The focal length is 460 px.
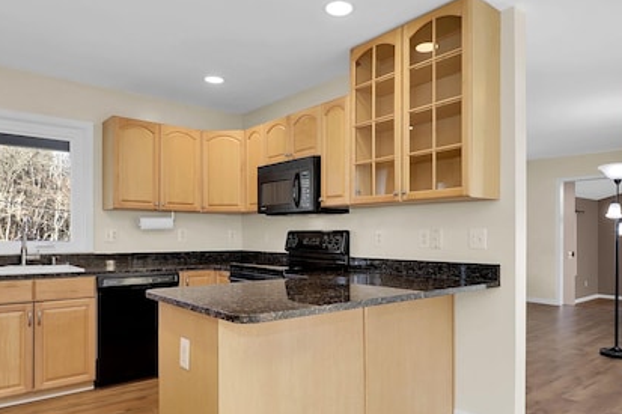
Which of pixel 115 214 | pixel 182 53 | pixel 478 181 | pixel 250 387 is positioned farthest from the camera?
pixel 115 214

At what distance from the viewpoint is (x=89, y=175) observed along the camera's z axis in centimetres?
396

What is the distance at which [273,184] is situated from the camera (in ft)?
12.8

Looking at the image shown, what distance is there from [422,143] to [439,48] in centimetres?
55

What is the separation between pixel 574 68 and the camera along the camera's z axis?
11.4ft

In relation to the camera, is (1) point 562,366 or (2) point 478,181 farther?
(1) point 562,366

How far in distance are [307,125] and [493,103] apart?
146 cm

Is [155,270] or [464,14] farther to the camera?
[155,270]

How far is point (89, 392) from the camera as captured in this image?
3315 mm

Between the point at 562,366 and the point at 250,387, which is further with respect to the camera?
the point at 562,366

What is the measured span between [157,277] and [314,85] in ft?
6.69

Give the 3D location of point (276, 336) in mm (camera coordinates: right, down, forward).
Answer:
(-143, 541, 1907)

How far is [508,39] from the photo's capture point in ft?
8.47

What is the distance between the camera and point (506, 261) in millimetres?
2509

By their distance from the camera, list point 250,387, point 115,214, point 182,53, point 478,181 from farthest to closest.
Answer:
point 115,214 > point 182,53 > point 478,181 > point 250,387

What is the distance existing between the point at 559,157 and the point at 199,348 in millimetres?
6877

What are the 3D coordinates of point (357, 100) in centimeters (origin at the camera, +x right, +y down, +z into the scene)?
(31, -70, 310)

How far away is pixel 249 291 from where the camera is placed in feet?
7.05

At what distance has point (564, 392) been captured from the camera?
3.23 metres

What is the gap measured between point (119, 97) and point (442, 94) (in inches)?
111

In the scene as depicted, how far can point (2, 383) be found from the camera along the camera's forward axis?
9.85ft

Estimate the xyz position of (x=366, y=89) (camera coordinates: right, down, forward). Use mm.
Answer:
(373, -773, 3119)

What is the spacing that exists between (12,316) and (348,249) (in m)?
2.34
